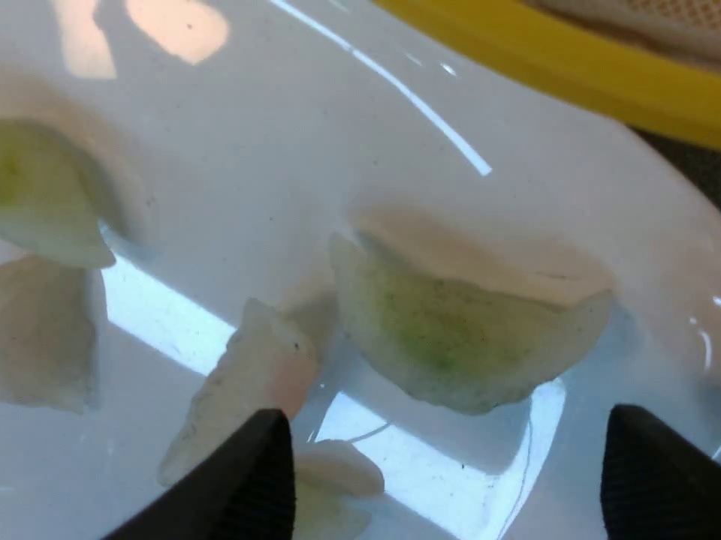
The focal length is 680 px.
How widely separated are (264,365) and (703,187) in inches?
4.15

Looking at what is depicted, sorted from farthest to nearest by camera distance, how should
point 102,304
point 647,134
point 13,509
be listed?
point 13,509 > point 102,304 > point 647,134

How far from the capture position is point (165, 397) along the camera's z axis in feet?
0.634

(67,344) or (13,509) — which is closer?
(67,344)

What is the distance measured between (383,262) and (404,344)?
2.0 centimetres

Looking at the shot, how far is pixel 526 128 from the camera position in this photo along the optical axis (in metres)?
0.130

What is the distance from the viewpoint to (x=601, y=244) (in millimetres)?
135

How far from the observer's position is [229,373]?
6.66 inches

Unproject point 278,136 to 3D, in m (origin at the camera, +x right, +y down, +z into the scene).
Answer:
(-0.018, -0.030, 0.155)

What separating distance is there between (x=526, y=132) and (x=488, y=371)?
5.3 centimetres

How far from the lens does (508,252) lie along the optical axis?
0.488ft

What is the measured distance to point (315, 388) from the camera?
0.178 meters

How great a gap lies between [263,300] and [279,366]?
1.7 cm

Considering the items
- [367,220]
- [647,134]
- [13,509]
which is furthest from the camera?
[13,509]

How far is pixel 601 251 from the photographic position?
13.6 cm

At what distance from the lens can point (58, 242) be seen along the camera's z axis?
0.179 m

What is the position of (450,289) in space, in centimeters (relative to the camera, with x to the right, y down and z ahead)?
(2.0, 0.4, 15.2)

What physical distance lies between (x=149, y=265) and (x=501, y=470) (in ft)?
0.339

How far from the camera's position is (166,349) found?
18.7cm

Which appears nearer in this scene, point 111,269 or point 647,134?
point 647,134

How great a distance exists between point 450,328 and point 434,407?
0.030 meters

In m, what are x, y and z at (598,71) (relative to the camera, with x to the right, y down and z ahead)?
(0.028, -0.023, 0.078)

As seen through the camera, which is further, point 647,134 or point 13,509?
point 13,509
